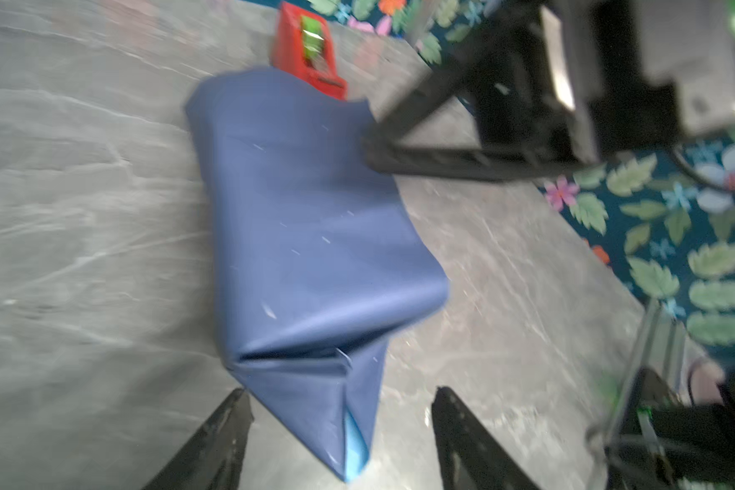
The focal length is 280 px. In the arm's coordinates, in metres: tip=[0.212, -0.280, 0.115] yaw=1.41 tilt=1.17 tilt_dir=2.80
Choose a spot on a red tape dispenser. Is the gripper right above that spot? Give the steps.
Red tape dispenser: pixel (303, 56)
Going straight down, the gripper lands at: (273, 441)
Offset right in the picture ≈ -0.030 m, after correcting for the viewing angle (in raw pixels, the point is right of the landing spot)
Offset up in the picture ≈ 0.331 m
Picture right, in the arm's axes = (cos(yaw), sin(yaw)) = (cos(1.41), sin(1.41)) = (0.160, 0.987)
Picture up, in the arm's axes = (-sin(yaw), cos(yaw)) = (-0.987, 0.160)
Move = offset right × picture right + offset up × picture up = -0.030 × (0.160, 0.987) + 0.331 × (-0.987, 0.160) = (-0.331, 0.023) m
Goal = tip + move = (0.212, -0.280) + (-0.331, 0.023) = (-0.119, -0.257) m
Length of the move = √((-0.331)² + 0.023²) = 0.332 m
Lined up (within 0.02 m)? 0.332 ≥ 0.02, so no
